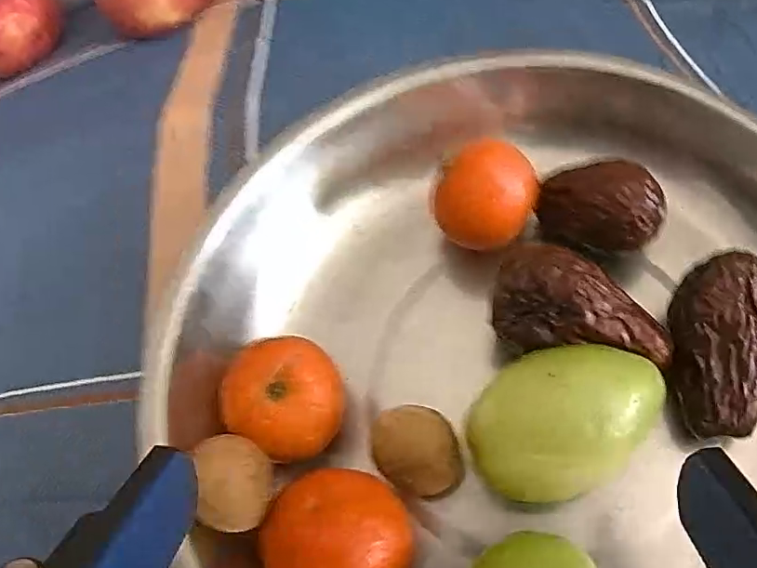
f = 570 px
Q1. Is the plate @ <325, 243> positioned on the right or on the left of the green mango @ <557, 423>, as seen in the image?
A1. left

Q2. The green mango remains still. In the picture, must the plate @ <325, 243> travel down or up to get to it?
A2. down

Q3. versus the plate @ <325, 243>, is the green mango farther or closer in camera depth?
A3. closer

